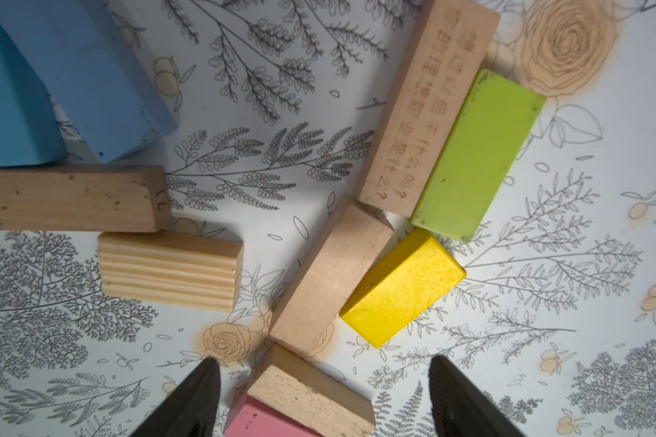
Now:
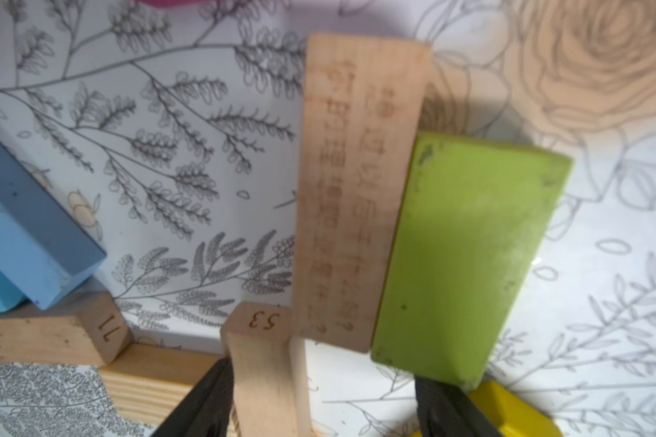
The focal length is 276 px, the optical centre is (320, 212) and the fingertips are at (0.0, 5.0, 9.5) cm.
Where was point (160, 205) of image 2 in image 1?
[256, 88]
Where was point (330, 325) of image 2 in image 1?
[390, 193]
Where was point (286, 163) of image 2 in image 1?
[375, 77]
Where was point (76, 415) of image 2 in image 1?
[43, 320]
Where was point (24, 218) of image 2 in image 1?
[122, 64]
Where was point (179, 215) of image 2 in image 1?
[272, 100]
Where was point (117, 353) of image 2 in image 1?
[162, 225]
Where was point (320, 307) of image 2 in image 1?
[388, 178]
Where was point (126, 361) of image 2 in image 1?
[170, 234]
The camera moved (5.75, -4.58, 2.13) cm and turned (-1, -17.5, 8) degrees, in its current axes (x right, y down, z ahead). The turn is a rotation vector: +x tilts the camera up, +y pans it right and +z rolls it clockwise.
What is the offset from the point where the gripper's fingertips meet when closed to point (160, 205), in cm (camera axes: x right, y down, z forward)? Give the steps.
Match in image 1: (256, 88)
Lens distortion: small
Corrected for the turn = (256, 88) rotated by (1, 17.5, -8) degrees = (325, 90)
Shift in x = 325 - 160 = 165 px
Pixels from centre = 325 - 320 = 5 px
Depth = (focal length * move right - pixels from centre * move ahead) / shift = (276 * 5.75 - 5 * 2.13) / 165 = (1587 - 10.65) / 165 = 1576.35 / 165 = 9.6 cm
Right of the camera = (x - centre x) * depth / focal length = (160 - 320) * 9.6 / 276 = -5.6 cm
Down from the camera = (y - centre y) * depth / focal length = (205 - 212) * 9.6 / 276 = -0.2 cm
From the fingertips = (right, down, depth) - fingertips = (-5.6, -0.2, 9.6) - (0.0, 5.0, 9.5) = (-5.6, -5.2, 0.1) cm
Would closing now pinch that exact spot? no
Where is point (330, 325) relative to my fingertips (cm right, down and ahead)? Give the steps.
Match in image 1: (390, 193)
Lens distortion: small
Corrected for the turn = (390, 193) rotated by (1, 17.5, -8) degrees = (486, 168)
Shift in y = 168 - 325 = -157 px
Pixels from centre = 168 - 212 = -44 px
Depth = (focal length * move down - pixels from centre * move ahead) / shift = (276 * (-4.58) - (-44) * 2.13) / (-157) = (-1264.08 - (-93.72)) / (-157) = -1170.36 / (-157) = 7.5 cm
Right of the camera ~ 0.3 cm
Down from the camera ~ 2.9 cm
From the fingertips = (right, down, depth) - fingertips = (0.3, 2.9, 7.5) - (0.0, 5.0, 9.5) = (0.3, -2.1, -2.0) cm
Would closing now pinch that exact spot? no
